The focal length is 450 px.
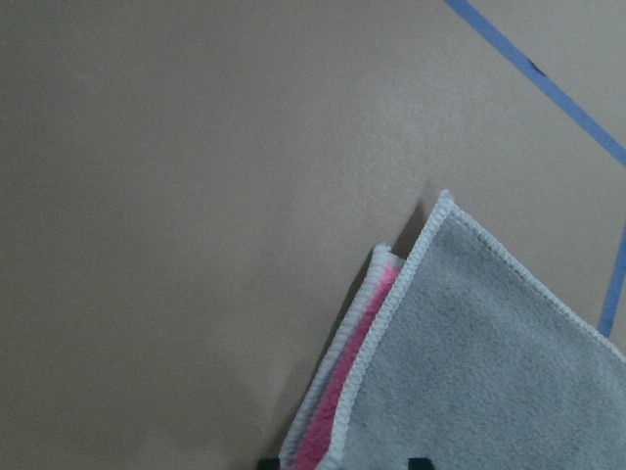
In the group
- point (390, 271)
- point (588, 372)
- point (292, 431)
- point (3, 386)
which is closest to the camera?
point (3, 386)

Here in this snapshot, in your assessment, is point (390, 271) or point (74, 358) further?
point (390, 271)

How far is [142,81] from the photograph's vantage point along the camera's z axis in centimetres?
16.1

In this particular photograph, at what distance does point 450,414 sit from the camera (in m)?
0.189

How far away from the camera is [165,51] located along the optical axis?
0.165 meters

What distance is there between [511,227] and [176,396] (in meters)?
0.168

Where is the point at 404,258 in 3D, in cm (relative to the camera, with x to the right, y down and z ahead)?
(3.9, 0.9, 19.4)

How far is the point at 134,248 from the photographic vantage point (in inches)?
6.04

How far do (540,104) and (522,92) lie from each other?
1.3cm

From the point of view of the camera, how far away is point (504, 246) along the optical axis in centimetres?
21.6

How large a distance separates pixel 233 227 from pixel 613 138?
22.9cm

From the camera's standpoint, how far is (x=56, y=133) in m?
0.148

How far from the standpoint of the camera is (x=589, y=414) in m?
0.220

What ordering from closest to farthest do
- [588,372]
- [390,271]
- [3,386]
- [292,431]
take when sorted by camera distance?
[3,386]
[292,431]
[390,271]
[588,372]

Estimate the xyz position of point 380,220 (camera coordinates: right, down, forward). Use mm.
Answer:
(28, -7, 192)

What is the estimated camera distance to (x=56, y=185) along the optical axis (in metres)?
0.146

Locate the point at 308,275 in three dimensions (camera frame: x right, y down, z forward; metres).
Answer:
(-0.002, 0.015, 0.176)

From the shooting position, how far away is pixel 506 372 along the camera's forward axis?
20.4cm

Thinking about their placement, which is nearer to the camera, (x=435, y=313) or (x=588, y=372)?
(x=435, y=313)

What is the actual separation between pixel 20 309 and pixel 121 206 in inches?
1.73

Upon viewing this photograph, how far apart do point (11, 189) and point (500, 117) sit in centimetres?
21.1

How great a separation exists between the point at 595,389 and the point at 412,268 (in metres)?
0.122

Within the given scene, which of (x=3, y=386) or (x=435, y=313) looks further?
(x=435, y=313)
